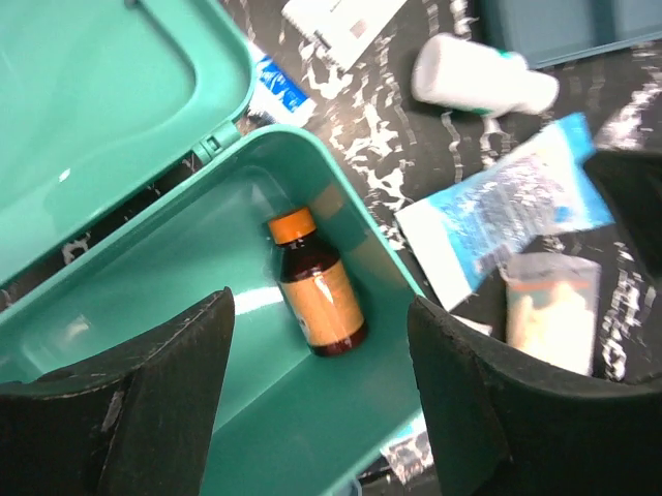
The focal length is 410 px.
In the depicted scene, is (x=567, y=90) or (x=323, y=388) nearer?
(x=323, y=388)

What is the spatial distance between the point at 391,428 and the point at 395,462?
0.579 ft

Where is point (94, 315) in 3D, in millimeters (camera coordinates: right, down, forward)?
(-152, 43, 267)

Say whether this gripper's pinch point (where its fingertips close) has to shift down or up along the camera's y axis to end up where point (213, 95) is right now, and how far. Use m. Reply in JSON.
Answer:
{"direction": "up", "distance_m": 0.085}

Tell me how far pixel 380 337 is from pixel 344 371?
32 mm

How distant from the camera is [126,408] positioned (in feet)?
0.235

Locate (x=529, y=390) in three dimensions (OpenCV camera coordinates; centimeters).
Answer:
(3.2, 2.2, 6.3)

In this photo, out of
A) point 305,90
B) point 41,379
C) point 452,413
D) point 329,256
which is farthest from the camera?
point 305,90

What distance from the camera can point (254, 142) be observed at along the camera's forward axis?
0.577 ft

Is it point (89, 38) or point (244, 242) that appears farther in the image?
point (244, 242)

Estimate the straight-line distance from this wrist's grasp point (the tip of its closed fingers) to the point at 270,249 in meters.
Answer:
0.149

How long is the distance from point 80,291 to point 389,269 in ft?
0.664

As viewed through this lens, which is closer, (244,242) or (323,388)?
(323,388)

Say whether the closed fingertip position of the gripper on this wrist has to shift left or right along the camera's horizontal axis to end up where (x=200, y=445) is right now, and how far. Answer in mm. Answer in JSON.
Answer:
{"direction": "left", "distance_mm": 33}

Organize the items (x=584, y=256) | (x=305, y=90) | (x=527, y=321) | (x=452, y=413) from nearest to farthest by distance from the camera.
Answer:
(x=452, y=413)
(x=305, y=90)
(x=527, y=321)
(x=584, y=256)

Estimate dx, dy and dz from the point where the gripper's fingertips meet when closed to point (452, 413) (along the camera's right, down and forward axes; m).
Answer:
(0.033, 0.020, -0.052)

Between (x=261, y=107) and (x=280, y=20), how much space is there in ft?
0.237

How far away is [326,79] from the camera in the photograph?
0.951 feet

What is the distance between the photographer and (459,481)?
0.301 ft

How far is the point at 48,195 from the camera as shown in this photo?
0.548 feet

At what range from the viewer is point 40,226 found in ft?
0.535

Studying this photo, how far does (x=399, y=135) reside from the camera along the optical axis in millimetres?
310

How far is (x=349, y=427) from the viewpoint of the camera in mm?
220

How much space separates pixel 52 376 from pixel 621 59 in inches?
18.24

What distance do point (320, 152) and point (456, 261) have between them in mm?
191

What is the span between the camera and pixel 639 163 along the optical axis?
0.195 meters

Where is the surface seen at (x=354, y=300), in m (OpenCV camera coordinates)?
(0.021, 0.033, 0.275)
